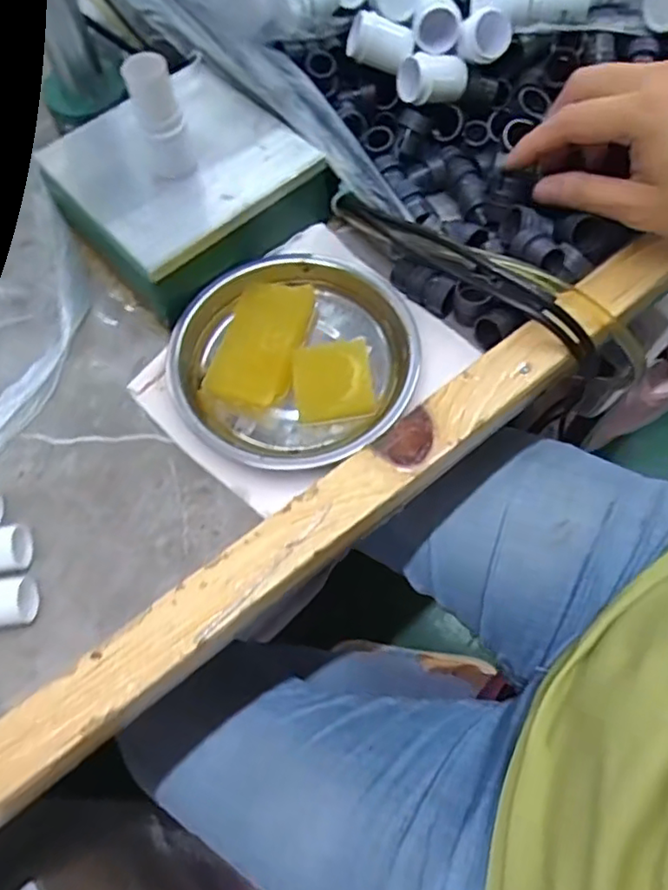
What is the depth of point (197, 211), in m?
0.30
